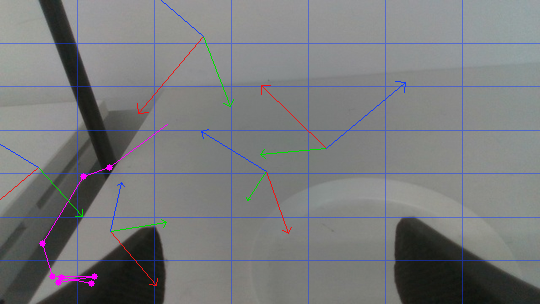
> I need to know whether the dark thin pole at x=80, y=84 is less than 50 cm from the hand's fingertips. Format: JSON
{"answer": true}
